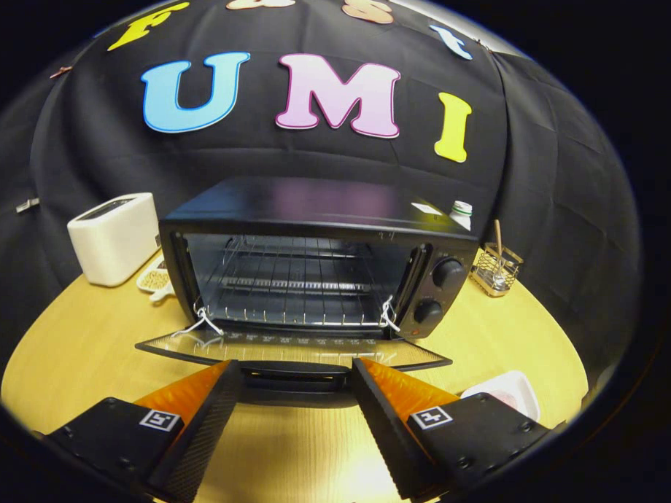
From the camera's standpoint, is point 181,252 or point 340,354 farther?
point 340,354

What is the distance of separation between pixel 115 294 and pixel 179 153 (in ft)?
1.534

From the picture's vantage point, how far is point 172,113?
439 mm

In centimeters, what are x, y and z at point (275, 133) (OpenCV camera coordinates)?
(-14.9, -37.4, 56.3)

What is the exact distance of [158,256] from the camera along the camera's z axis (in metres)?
0.453

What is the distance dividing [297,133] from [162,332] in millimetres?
621

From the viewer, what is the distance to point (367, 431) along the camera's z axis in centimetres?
19.1

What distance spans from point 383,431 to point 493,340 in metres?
0.379

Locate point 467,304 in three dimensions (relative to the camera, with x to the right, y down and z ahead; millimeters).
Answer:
(273, 115, 421)

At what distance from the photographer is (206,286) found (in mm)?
274

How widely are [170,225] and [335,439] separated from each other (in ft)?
1.019

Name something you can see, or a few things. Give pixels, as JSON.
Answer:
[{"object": "round wooden table", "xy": [82, 342]}]

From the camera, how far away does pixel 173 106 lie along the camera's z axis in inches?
16.81

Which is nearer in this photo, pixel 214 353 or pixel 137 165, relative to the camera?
pixel 214 353

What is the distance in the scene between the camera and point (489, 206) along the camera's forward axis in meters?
0.855

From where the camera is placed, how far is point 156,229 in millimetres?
463

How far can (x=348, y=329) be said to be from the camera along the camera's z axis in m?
0.287

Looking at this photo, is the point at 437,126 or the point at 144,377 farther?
the point at 437,126
